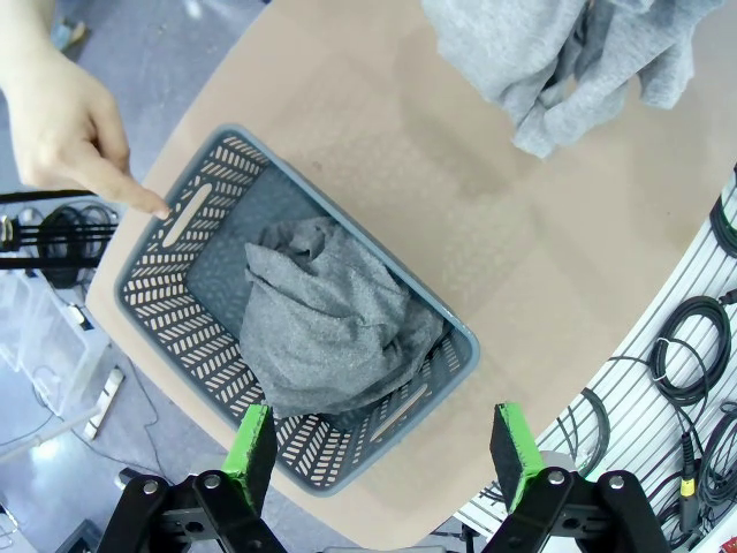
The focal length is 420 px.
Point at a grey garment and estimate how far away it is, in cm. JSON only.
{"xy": [336, 334], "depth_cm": 39.0}
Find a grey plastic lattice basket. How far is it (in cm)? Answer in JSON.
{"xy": [180, 293], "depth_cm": 47.2}
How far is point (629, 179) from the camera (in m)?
0.41
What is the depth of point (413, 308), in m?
0.43
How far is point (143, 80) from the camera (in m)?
1.39
